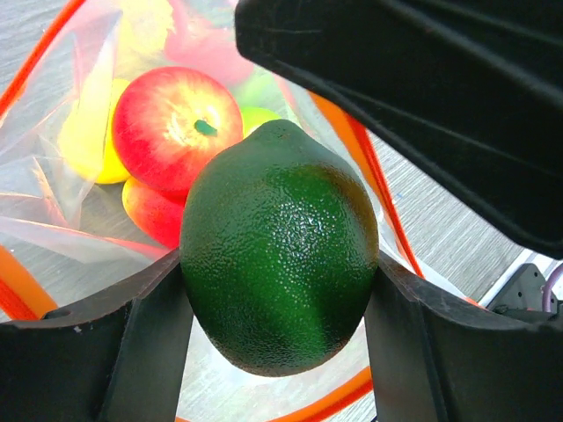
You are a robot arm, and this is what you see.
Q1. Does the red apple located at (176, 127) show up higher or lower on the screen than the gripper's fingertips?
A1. higher

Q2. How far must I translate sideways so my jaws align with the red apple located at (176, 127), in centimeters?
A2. left 6.1 centimeters

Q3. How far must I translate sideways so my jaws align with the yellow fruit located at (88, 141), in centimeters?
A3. left 14.7 centimeters

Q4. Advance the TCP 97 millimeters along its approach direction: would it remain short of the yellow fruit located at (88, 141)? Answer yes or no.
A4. yes

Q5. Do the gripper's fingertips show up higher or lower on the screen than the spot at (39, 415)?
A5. higher

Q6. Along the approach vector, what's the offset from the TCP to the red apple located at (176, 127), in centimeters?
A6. 8.6 centimeters

